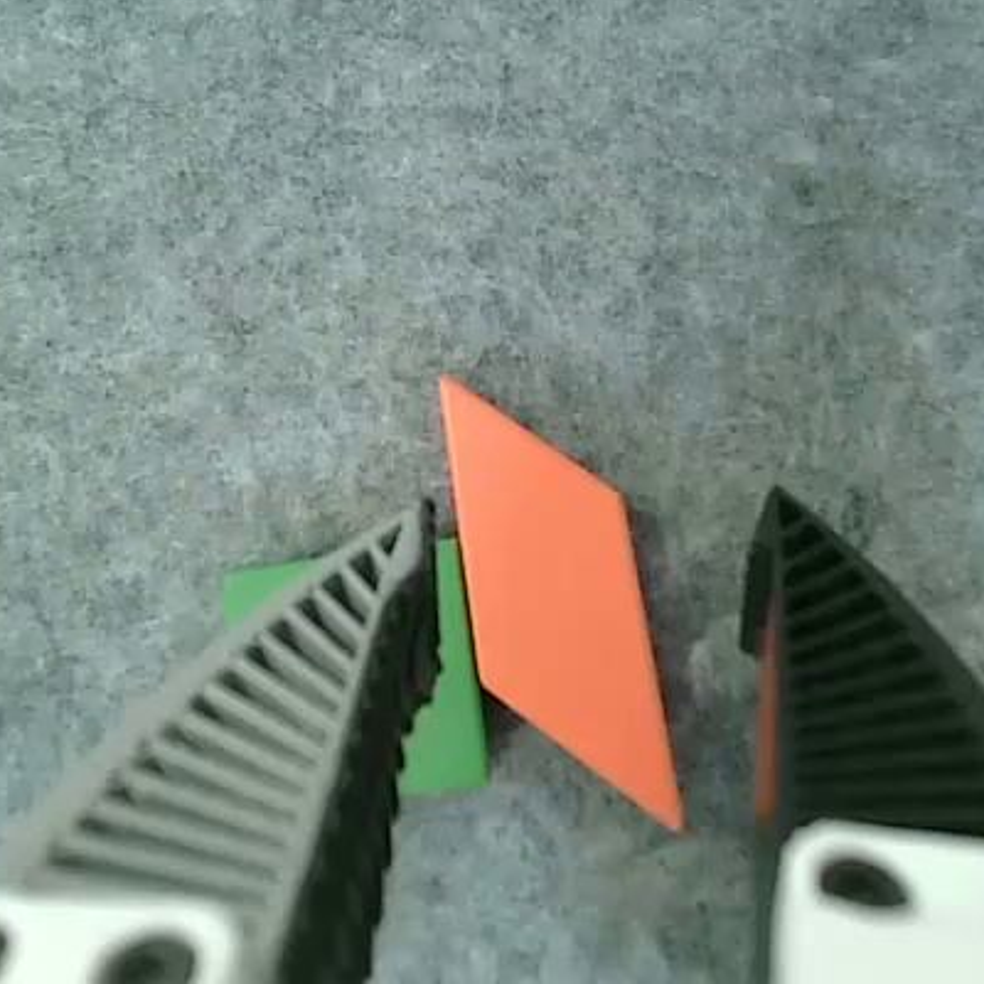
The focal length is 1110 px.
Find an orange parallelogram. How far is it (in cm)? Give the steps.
Pixel: (554, 596)
Edge pixels: (470, 619), (639, 588)
Apparent size = √((639 − 470)² + (619 − 588)²) = 172 px
Actual size ≈ 2.5 cm
Depth = focal length × actual size ÷ apparent size = 1110 × 2.5 ÷ 172 = 16.1 cm
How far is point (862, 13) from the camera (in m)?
0.20
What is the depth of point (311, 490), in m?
0.18
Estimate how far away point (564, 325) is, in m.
0.18
